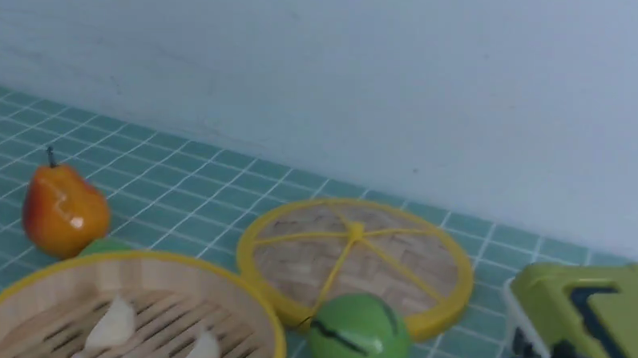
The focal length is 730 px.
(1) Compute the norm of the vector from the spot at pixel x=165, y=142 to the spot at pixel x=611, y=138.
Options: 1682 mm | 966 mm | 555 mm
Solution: 555 mm
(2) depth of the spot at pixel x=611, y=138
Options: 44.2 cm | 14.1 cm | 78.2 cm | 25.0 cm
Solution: 78.2 cm
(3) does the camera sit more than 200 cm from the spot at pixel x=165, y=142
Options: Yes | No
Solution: No
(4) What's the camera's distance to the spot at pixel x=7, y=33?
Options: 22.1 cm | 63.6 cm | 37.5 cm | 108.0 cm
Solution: 108.0 cm
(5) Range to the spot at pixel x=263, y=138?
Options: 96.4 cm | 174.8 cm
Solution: 96.4 cm
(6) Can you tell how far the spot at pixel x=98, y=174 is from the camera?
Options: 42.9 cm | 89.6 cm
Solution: 89.6 cm
